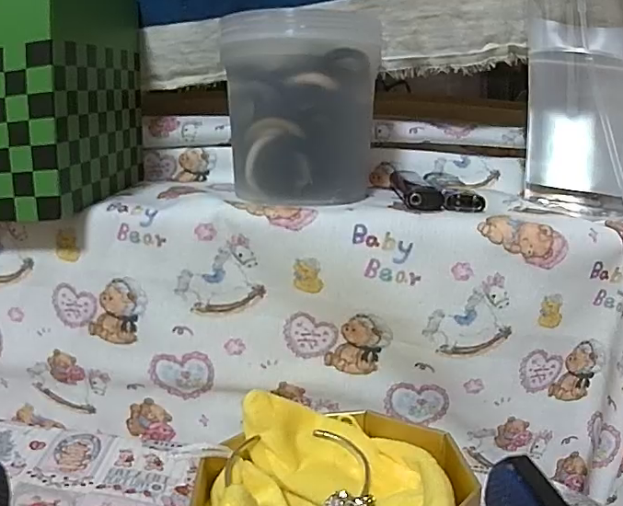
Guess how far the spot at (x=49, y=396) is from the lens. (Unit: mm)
316 mm

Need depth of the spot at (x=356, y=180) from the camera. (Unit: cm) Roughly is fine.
31 cm

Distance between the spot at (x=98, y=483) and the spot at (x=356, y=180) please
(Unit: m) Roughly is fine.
0.22 m

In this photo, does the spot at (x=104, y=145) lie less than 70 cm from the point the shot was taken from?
yes

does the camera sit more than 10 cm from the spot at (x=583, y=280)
yes

